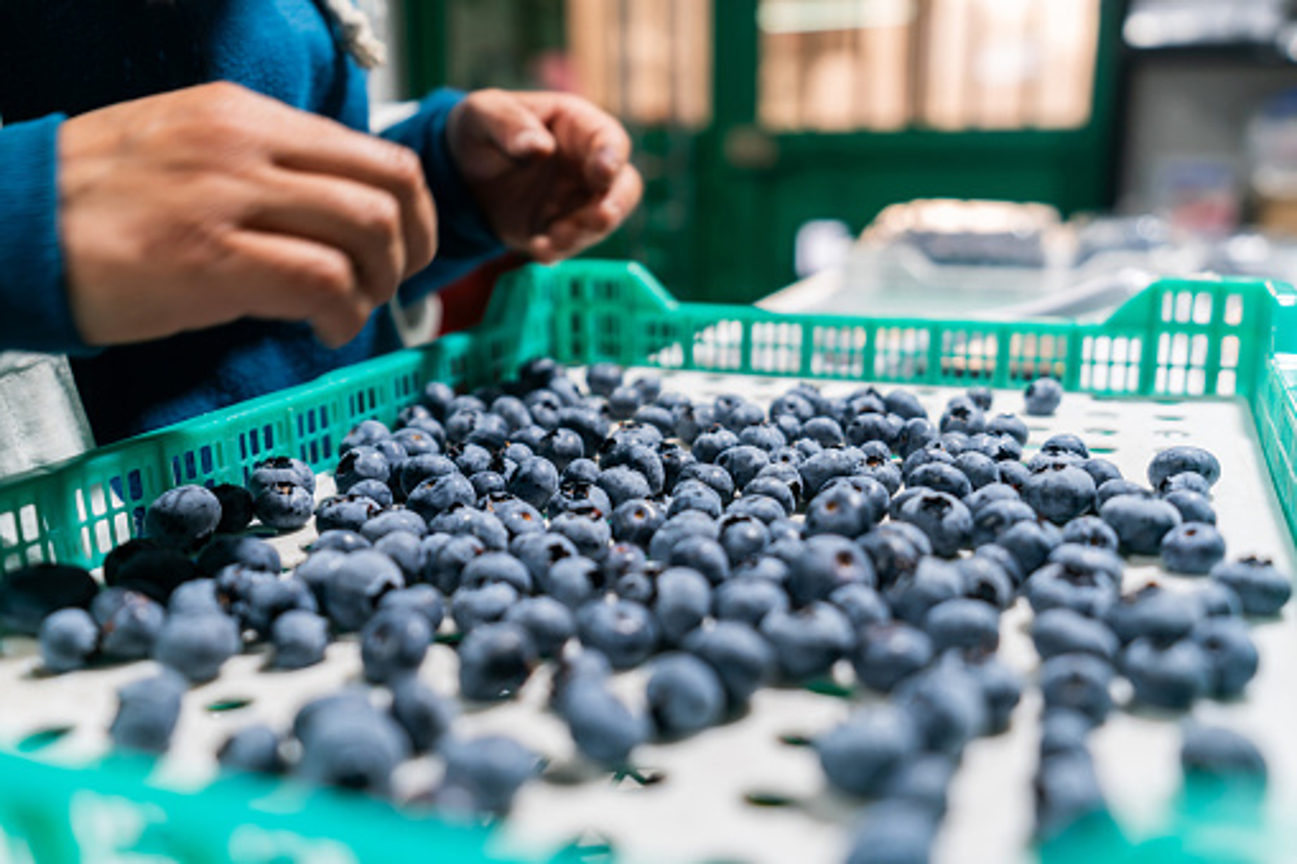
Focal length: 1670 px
Input: I need to know which of the spot at [103, 666] and the blueberry at [352, 750] is farther from the camera.
Output: Comparing the blueberry at [352, 750] and the spot at [103, 666], the more distant object is the spot at [103, 666].
Input: Distance of the spot at [643, 615] from the lens?
Output: The distance from the camera to the spot at [643, 615] is 0.290 m.
Input: Camera distance of the spot at [54, 653]?
Output: In this image, the depth of the spot at [54, 653] is roughly 0.292 m.
Input: Any idea how far the spot at [103, 666] is from the blueberry at [352, 750]?
Output: A string stretched from the spot at [103, 666] to the blueberry at [352, 750] would measure 0.072 m.
